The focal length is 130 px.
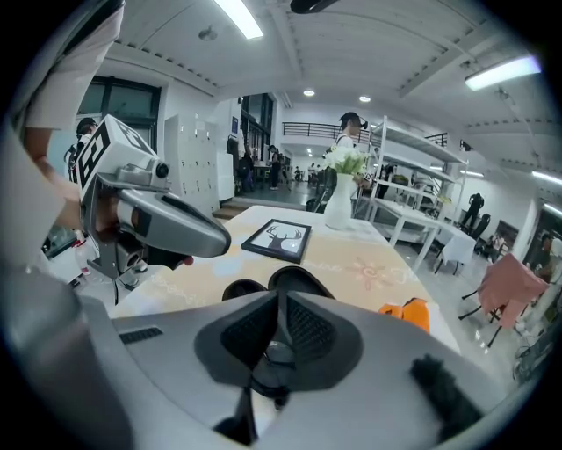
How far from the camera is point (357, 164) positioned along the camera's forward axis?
0.411m

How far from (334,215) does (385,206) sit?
1477mm

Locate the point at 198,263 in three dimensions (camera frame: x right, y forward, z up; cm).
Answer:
(-19.5, 26.8, -8.5)

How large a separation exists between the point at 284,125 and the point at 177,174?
12.350ft

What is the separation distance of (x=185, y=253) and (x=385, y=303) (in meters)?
0.317

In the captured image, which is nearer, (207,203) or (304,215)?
(304,215)

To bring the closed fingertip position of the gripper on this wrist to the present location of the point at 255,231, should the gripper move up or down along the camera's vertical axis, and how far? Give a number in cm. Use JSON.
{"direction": "up", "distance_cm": 3.5}

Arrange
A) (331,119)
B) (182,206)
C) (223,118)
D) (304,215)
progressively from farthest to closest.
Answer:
(331,119) → (223,118) → (304,215) → (182,206)

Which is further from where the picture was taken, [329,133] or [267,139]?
[267,139]

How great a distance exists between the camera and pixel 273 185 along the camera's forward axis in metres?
4.238

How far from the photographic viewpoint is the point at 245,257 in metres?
0.305

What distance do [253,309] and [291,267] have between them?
0.156 m

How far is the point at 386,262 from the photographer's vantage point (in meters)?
0.310

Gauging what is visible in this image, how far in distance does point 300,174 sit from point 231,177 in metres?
2.620

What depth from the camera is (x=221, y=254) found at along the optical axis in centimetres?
11.6

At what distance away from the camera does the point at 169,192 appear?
140 mm

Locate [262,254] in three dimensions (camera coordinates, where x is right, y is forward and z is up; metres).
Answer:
(-0.053, 0.320, -0.070)

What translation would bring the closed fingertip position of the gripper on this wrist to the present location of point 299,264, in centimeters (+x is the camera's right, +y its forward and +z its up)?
(4.4, 18.6, -3.3)

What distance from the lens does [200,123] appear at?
1701 mm

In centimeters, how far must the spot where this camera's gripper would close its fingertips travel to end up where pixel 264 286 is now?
14.2

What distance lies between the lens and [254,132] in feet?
13.584

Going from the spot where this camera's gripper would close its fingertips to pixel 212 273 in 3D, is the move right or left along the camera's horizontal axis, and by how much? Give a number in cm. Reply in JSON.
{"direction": "left", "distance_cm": 14.1}

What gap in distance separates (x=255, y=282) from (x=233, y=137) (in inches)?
144.75

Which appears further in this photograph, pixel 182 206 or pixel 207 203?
pixel 207 203

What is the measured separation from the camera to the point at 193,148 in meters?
1.749

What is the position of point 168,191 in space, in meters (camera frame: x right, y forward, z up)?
(-0.151, 0.138, 0.046)

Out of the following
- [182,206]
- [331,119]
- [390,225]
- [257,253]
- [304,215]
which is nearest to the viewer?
[182,206]
